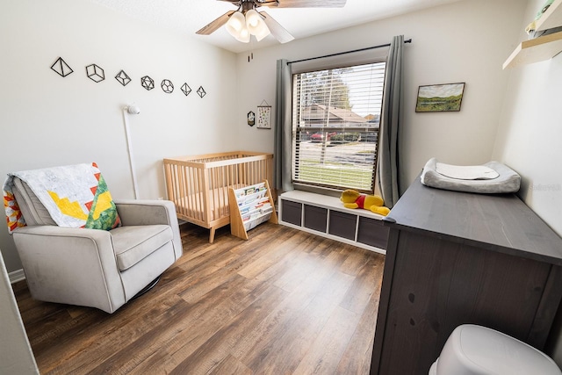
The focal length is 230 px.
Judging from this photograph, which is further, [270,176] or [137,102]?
[270,176]

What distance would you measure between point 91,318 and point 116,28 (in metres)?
2.51

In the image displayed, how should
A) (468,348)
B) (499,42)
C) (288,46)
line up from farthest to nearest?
(288,46), (499,42), (468,348)

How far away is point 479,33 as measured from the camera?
75.6 inches

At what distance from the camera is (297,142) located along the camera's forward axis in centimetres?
309

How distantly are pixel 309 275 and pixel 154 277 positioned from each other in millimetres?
1243

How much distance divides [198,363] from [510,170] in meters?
2.05

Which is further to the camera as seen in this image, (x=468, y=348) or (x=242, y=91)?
(x=242, y=91)

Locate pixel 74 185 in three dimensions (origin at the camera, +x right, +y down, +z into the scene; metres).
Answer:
(-1.57, -0.01, 1.75)

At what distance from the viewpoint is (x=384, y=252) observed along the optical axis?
2340 mm

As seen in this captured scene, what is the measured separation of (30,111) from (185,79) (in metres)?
1.50

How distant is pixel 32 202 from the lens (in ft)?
5.04

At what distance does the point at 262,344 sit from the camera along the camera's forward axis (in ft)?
4.46

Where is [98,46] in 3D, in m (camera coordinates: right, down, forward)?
(-1.68, -1.30, 2.12)

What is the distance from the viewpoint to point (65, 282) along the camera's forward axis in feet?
4.88

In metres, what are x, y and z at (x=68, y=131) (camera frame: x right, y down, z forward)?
(-1.87, -0.50, 2.03)

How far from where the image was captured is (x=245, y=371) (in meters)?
1.20

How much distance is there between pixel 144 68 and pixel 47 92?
2.91 ft

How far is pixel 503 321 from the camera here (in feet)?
2.50

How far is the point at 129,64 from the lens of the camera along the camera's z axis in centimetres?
235

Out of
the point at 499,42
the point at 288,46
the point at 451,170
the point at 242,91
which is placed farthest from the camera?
the point at 242,91

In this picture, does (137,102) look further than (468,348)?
Yes

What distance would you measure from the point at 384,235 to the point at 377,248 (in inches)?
6.4
